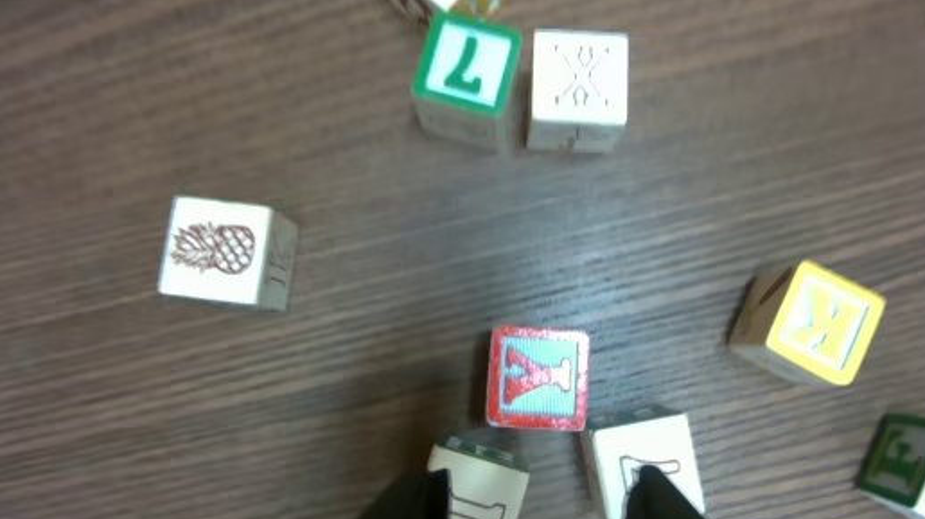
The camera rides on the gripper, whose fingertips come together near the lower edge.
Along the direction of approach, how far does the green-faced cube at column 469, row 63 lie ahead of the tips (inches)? The green-faced cube at column 469, row 63 is 4.9 inches ahead.
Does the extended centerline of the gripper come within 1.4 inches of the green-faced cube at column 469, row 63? Nope
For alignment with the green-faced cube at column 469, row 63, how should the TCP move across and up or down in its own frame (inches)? It's 0.6 inches left and 2.2 inches up in the gripper's frame.
